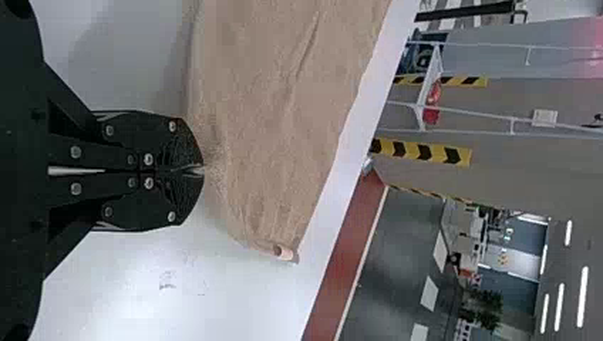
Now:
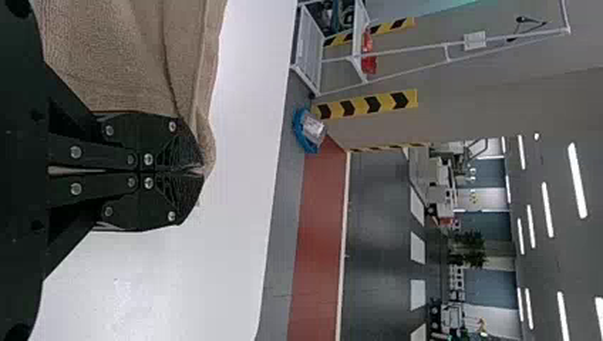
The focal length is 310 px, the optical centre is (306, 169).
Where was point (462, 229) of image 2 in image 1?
[482, 286]
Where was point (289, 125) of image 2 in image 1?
hidden
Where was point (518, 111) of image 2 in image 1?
[573, 199]
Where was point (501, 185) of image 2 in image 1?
[537, 253]
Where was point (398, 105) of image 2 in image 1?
[449, 161]
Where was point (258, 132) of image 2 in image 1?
[331, 215]
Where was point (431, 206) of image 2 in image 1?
[455, 255]
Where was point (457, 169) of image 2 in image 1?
[492, 225]
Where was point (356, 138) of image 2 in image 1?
[399, 178]
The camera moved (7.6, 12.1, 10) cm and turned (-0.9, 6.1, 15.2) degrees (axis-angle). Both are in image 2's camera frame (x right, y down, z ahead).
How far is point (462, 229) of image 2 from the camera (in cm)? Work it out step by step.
Match in image 1: (482, 286)
Lens distortion: small
With the camera's turn undone = (482, 286) rotated by (0.9, -6.1, -15.2) degrees = (462, 231)
Disparity in y = 231 - 229 = 2 px, too small to triangulate
Estimated depth ≈ 1250.1 cm
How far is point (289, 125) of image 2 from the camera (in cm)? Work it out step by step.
Match in image 1: hidden, so can't triangulate
Estimated depth ≈ 214.6 cm
